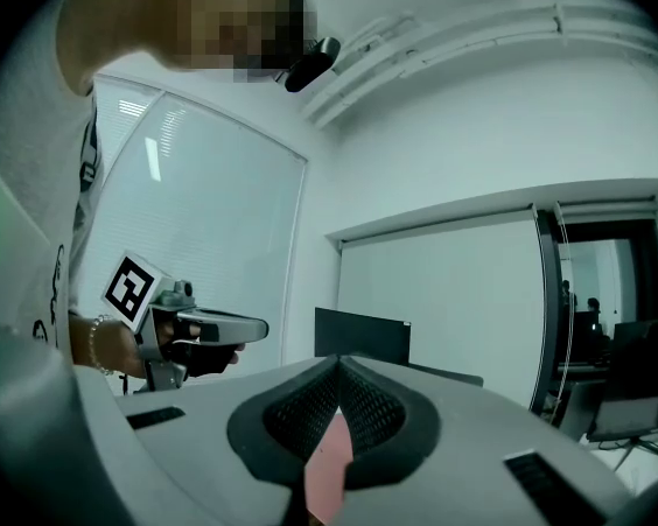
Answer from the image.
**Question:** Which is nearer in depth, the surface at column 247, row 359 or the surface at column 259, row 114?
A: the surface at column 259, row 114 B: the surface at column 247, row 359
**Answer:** B

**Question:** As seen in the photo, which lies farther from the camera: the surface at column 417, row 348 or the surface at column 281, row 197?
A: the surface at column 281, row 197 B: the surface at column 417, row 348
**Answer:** A

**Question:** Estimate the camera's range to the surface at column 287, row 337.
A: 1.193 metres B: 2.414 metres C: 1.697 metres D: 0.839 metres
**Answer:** A

